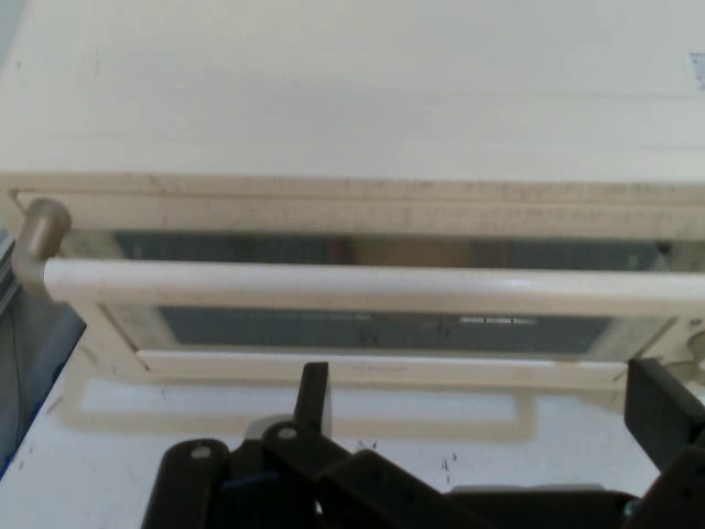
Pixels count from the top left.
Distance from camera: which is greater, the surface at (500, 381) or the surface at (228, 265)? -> surface at (500, 381)
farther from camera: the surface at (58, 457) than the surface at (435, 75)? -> yes
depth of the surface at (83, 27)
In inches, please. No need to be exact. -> 15
